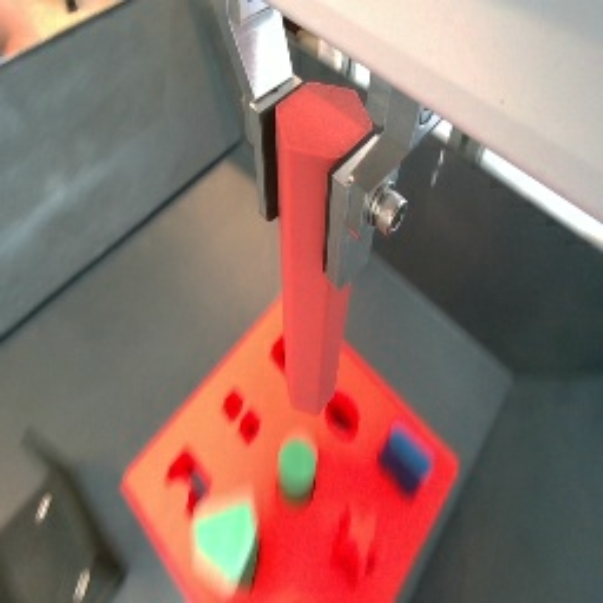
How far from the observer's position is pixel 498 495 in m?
0.355

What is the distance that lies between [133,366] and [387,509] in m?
0.317

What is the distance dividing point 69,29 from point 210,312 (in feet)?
1.142

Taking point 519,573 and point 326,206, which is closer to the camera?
point 326,206

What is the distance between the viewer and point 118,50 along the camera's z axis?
52.4cm

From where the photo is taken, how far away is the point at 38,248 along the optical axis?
1.576 feet

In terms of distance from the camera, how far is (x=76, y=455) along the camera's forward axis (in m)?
0.404

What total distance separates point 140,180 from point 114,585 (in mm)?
395

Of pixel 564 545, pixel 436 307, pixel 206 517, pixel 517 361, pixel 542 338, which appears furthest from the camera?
pixel 436 307

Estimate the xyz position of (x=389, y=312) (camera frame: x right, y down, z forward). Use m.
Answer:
(0.126, 0.011, 0.487)

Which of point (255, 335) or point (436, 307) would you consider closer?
point (255, 335)

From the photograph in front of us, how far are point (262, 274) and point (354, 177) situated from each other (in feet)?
1.343

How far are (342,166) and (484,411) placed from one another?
1.309ft

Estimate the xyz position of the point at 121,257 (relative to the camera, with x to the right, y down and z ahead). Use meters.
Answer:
(-0.247, -0.046, 0.522)

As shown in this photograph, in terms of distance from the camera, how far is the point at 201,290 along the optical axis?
0.499 metres

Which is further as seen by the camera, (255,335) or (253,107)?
(255,335)

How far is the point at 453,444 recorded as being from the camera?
16.20 inches

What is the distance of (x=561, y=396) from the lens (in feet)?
1.266

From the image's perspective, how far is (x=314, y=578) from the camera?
0.312m

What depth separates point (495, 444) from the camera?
0.396 metres

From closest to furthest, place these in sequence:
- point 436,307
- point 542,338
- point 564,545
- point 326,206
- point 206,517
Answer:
point 326,206 → point 206,517 → point 564,545 → point 542,338 → point 436,307

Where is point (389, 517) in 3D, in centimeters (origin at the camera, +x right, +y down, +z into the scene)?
(8.6, 14.7, 33.3)

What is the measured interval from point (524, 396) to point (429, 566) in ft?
0.602
